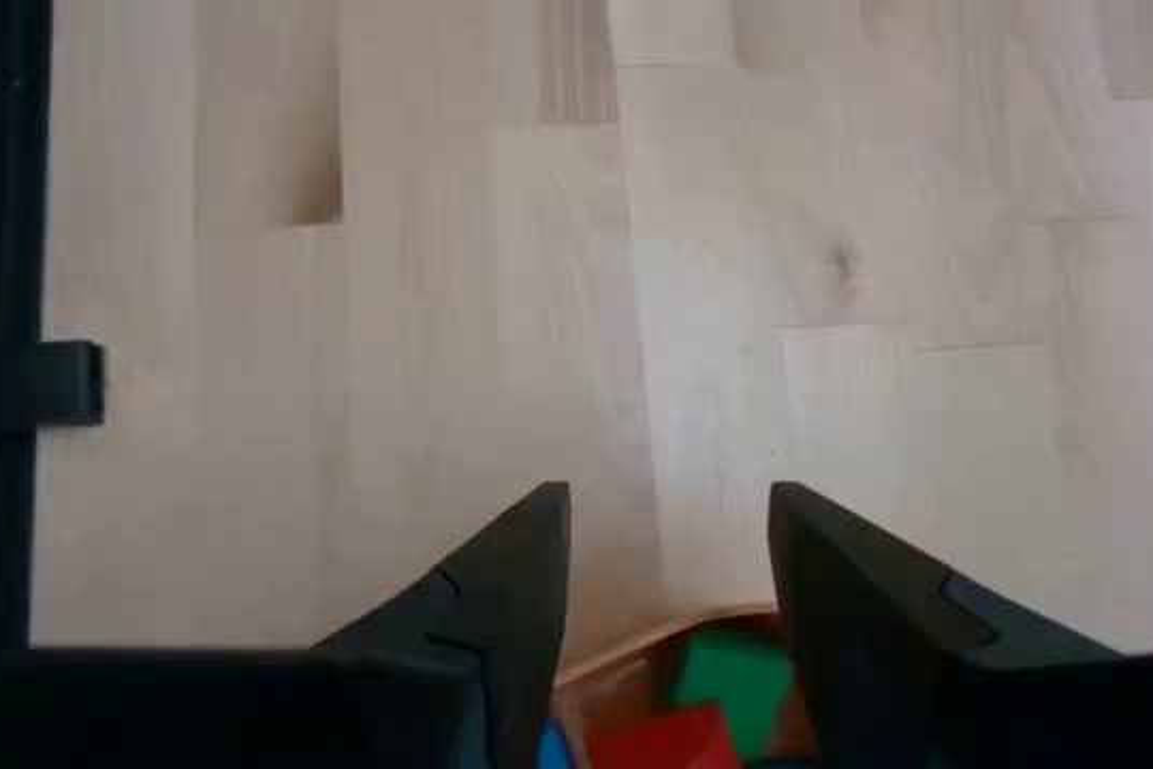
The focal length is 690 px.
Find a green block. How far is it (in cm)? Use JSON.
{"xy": [735, 669], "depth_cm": 18.8}
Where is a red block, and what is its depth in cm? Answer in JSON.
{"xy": [673, 740], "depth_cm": 18.3}
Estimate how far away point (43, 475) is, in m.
0.20
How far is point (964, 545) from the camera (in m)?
0.22
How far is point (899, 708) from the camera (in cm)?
6.6
